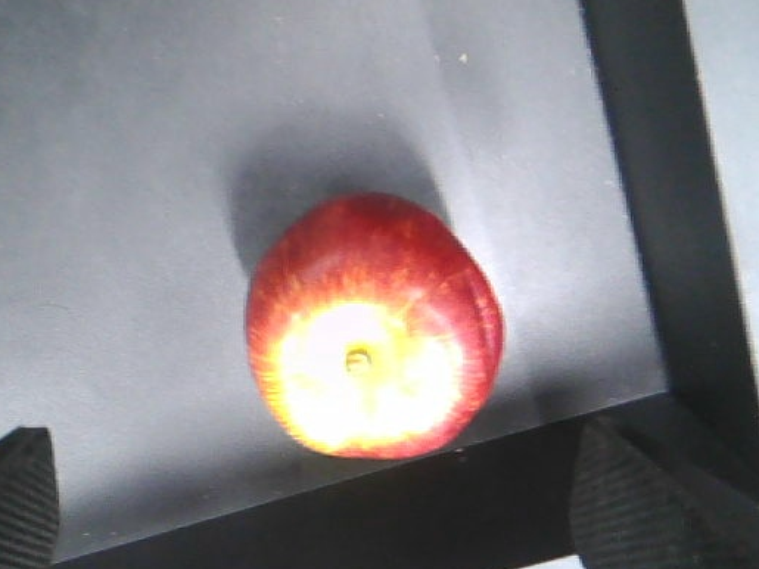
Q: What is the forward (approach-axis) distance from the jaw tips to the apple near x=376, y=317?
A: For the fingertips to be even with the apple near x=376, y=317, the arm must advance 6.5 cm.
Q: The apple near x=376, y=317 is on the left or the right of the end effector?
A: With respect to the fingers, the apple near x=376, y=317 is located on the right.
